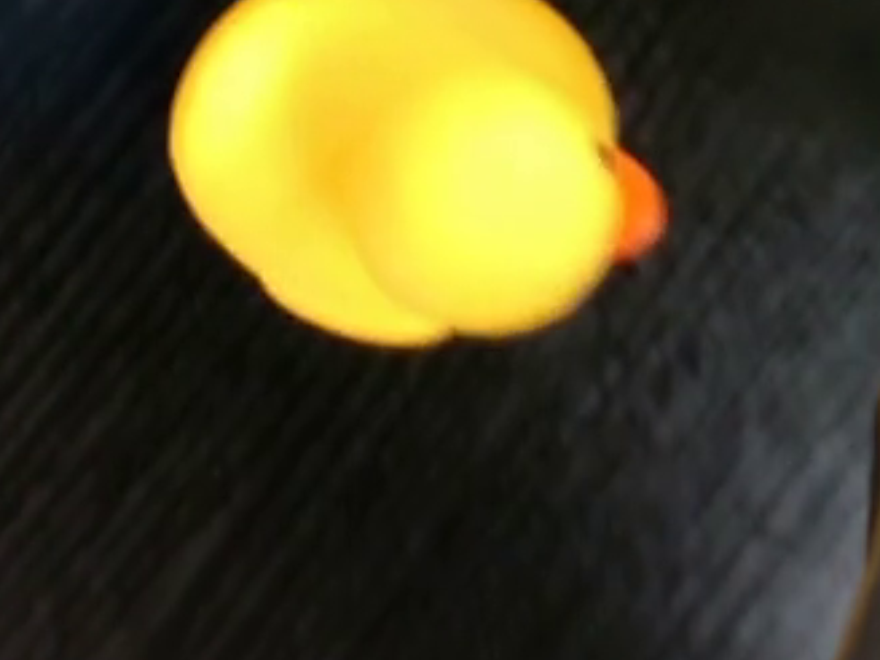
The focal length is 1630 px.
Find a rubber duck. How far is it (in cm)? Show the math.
Location: (390, 140)
Edge pixels: (224, 245), (593, 60)
Apparent size = √((593 - 224)² + (245 - 60)²) = 413 px
Physical size ≈ 4.7 cm
Depth = focal length · physical size / apparent size = 1630 · 4.7 / 413 = 18.5 cm
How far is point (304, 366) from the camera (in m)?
0.206
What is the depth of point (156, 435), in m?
0.205
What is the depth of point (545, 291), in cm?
17.2
